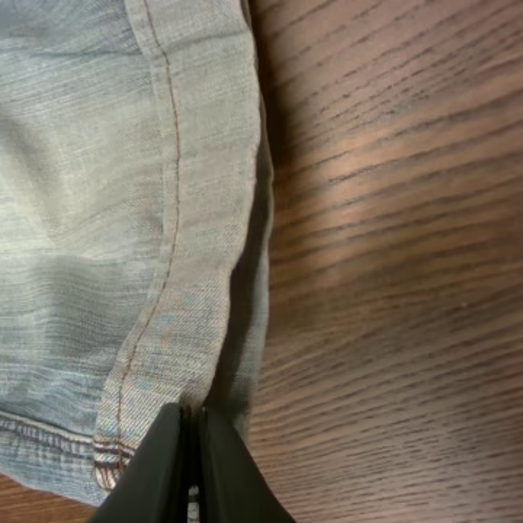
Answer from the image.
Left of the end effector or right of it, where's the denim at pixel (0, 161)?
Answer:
left
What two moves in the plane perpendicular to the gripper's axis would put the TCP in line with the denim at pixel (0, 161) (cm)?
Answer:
left by 9.1, up by 2.1
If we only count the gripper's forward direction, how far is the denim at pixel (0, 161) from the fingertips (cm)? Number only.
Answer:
14.8
